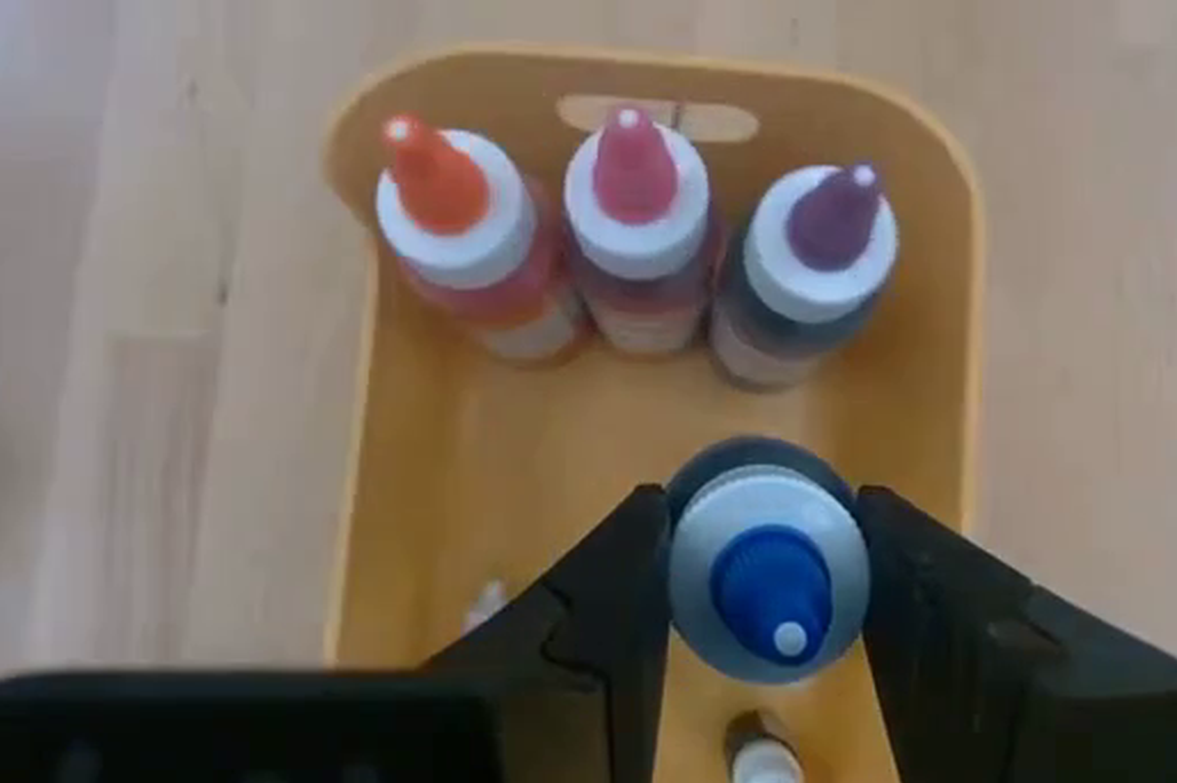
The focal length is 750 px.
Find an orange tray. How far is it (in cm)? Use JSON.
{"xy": [502, 454], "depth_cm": 22.9}
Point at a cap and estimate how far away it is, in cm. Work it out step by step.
Pixel: (768, 580)
Edges: (745, 535), (807, 659)
Apparent span = sqrt((807 - 745)**2 + (659 - 535)**2) = 139 px
Real span ~ 1.7 cm
Depth = focal length * real span / apparent span = 750 * 1.7 / 139 = 9.2 cm
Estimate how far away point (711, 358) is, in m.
0.229
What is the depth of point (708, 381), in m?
0.234
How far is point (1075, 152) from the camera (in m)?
0.248
